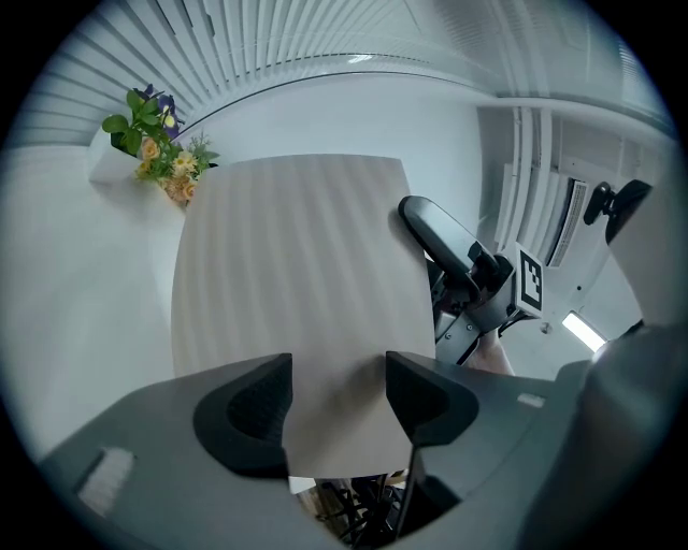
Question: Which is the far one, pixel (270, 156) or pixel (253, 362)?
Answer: Pixel (270, 156).

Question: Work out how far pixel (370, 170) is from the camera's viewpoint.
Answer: 0.147m.

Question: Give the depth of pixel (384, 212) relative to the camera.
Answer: 0.133m.

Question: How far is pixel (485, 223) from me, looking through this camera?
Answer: 1.503m.

